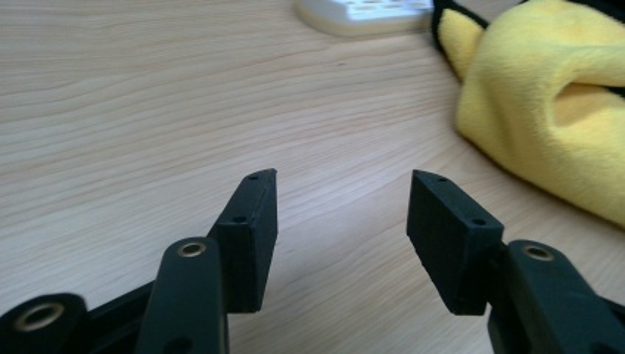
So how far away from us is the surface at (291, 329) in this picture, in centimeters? The estimated depth of the surface at (291, 329) from the camera is 11.5 cm.
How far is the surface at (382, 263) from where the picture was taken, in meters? Seen from the camera, the surface at (382, 263) lies at a depth of 0.139 m.
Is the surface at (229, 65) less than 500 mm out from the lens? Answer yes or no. yes
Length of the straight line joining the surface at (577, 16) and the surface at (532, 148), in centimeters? Going straight from the surface at (577, 16) to the surface at (532, 148) covers 10.6 cm.
